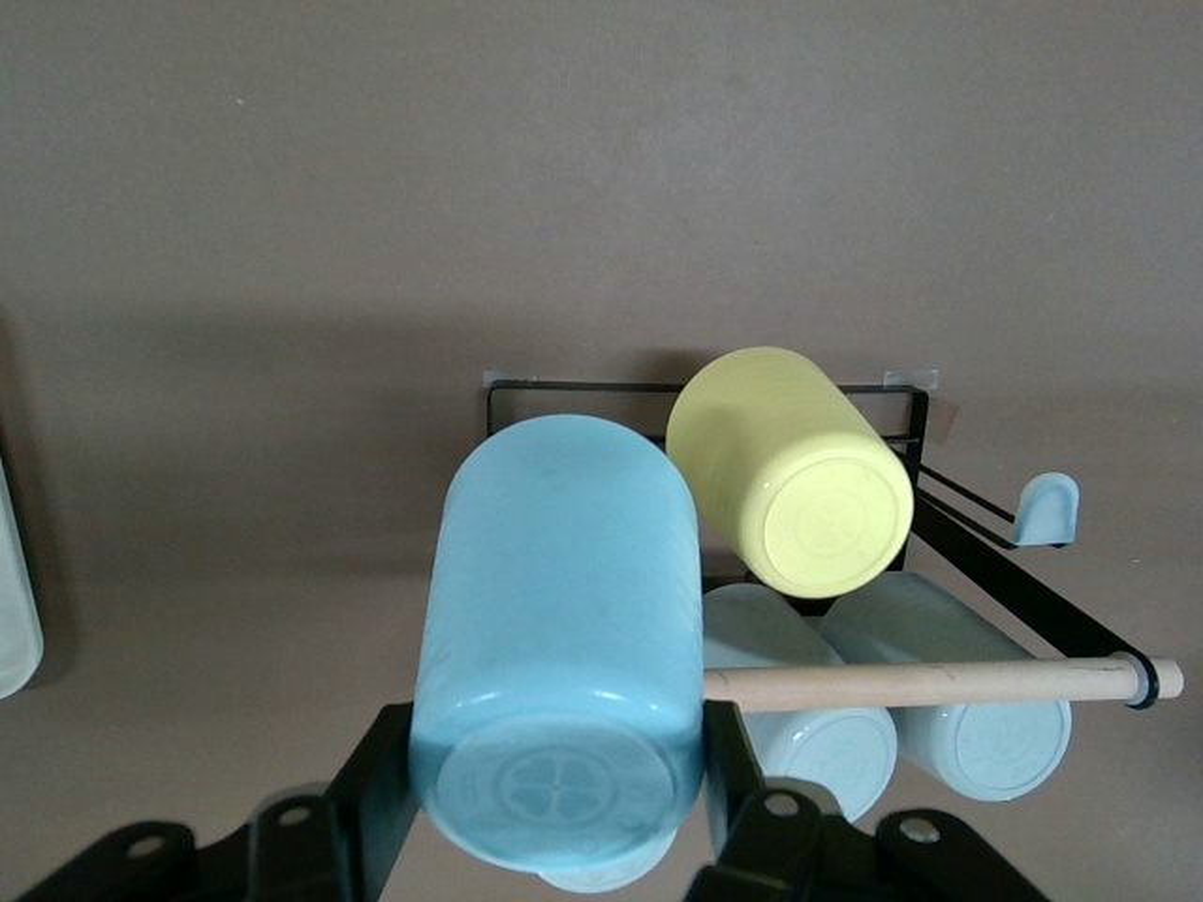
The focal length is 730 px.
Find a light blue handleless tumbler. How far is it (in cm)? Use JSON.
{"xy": [557, 741], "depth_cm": 12.9}
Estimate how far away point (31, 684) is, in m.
0.387
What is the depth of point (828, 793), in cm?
13.0
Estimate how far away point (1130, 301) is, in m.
0.386
